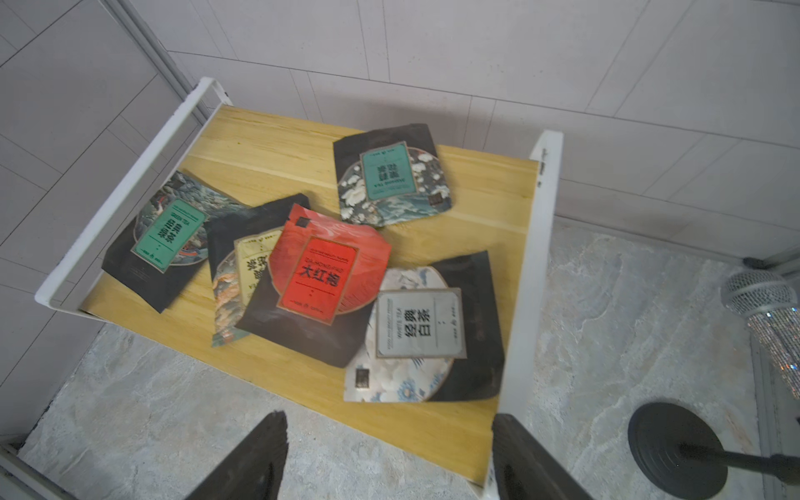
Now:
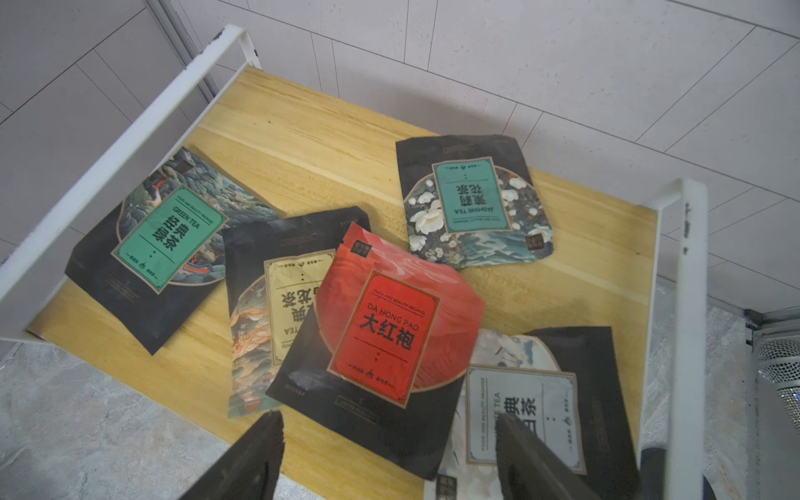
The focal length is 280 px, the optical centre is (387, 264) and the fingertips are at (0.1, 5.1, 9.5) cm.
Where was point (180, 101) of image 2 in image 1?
[168, 141]
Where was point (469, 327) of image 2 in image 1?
[380, 265]
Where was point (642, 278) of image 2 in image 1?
[525, 215]
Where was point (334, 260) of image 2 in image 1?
[282, 232]
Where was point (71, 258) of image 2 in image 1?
[105, 257]
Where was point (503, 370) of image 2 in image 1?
[404, 292]
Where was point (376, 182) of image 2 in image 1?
[317, 174]
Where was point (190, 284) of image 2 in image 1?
[184, 264]
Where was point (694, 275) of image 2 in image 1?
[544, 201]
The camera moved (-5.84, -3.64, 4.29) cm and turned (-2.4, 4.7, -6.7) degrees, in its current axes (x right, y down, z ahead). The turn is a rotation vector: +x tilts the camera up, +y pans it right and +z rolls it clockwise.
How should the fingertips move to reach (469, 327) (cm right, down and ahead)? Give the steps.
Match in image 1: (380, 265)
Lens distortion: small
Without the rotation = (380, 265) rotated by (2.4, -4.7, 6.7) degrees = (358, 251)
Shift in x = 358 - 469 = -111 px
Pixels from centre = 358 - 387 = -29 px
Depth = (focal length * move right - pixels from centre * move ahead) / shift = (280 * (-5.84) - (-29) * 4.29) / (-111) = (-1635.2 - (-124.41)) / (-111) = -1510.79 / (-111) = 13.6 cm
Right of the camera: about 4.0 cm
Down from the camera: about 2.9 cm
Offset = (right, down, depth) - fingertips = (4.0, 2.9, 13.6) - (0.1, 5.1, 9.5) = (3.9, -2.2, 4.1) cm
Is that point where the fingertips would close? no
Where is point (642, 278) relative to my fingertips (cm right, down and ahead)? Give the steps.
Match in image 1: (525, 215)
Lens distortion: small
Without the rotation = (525, 215) rotated by (2.4, -4.7, 6.7) degrees = (504, 220)
Shift in x = 504 - 642 = -138 px
Pixels from centre = 504 - 387 = 117 px
Depth = (focal length * move right - pixels from centre * move ahead) / shift = (280 * (-5.84) - 117 * 4.29) / (-138) = (-1635.2 - 501.93) / (-138) = -2137.13 / (-138) = 15.5 cm
Right of the camera = (x - centre x) * depth / focal length = (642 - 387) * 15.5 / 280 = 14.1 cm
Down from the camera = (y - centre y) * depth / focal length = (278 - 264) * 15.5 / 280 = 0.8 cm
Offset = (right, down, depth) - fingertips = (14.1, 0.8, 15.5) - (0.1, 5.1, 9.5) = (14.0, -4.3, 6.0) cm
Is that point where the fingertips would close? no
